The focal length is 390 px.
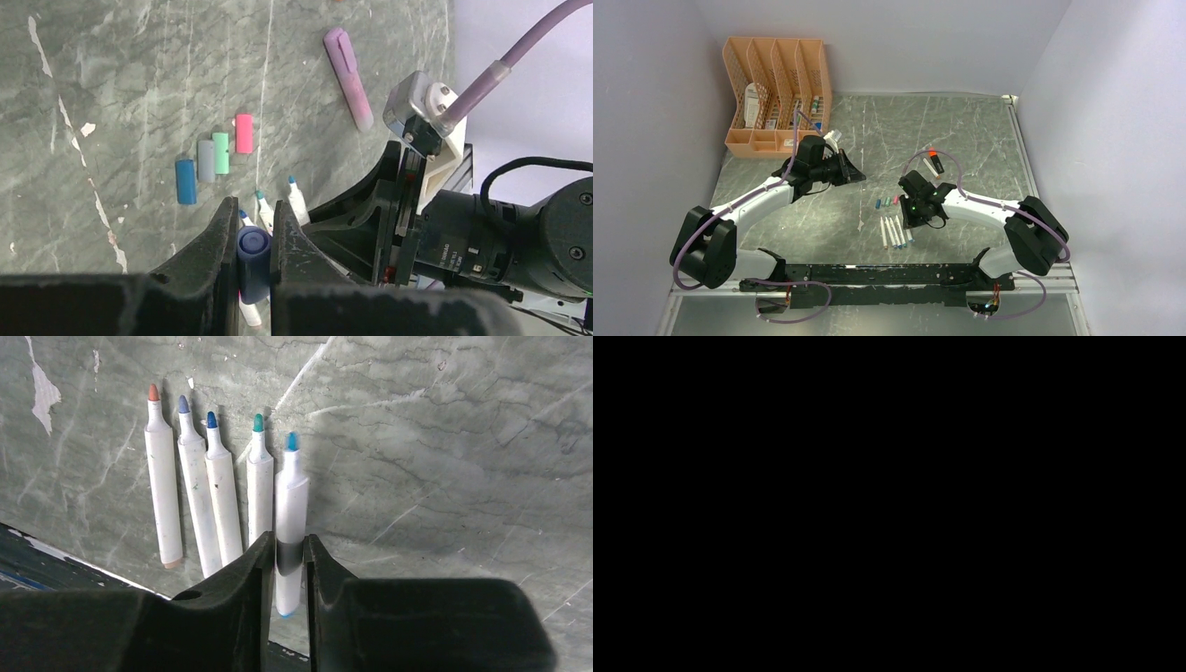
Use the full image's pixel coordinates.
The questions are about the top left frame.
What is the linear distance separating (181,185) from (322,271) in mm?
202

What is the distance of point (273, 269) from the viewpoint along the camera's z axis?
8.4 centimetres

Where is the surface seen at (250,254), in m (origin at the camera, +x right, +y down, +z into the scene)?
(-0.012, 0.023, 0.104)

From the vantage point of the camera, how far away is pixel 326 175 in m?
0.402

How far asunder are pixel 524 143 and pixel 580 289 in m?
0.568

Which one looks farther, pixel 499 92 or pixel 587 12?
pixel 499 92

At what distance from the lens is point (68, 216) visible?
21.5cm

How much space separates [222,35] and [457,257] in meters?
0.227

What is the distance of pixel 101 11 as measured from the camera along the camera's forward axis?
214mm

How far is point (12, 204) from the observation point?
7.58 inches

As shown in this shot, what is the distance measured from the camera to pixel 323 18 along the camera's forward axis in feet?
1.205

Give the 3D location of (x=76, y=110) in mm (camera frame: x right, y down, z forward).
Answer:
(-124, -32, 211)

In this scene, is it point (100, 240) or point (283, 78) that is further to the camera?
point (283, 78)

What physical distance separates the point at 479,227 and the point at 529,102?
50.1 cm

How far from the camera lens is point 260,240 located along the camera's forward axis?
0.108m

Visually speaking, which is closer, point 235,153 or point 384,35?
point 235,153

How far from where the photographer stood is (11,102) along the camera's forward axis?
187 millimetres
